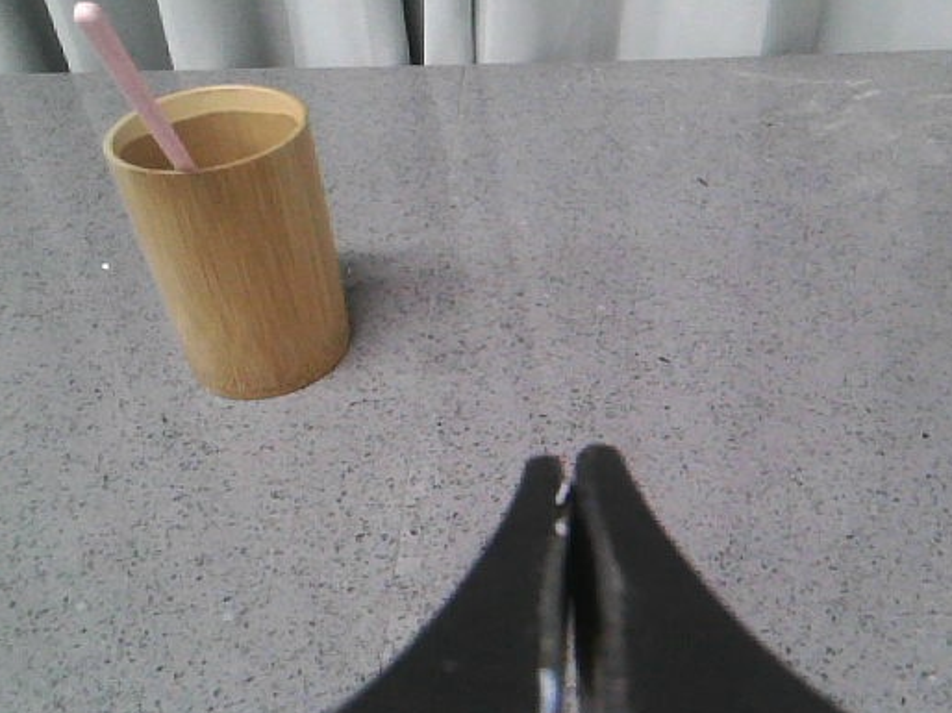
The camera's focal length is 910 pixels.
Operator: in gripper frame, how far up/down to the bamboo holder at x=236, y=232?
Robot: 48mm down
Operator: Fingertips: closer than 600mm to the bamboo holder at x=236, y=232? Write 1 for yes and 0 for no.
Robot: 1
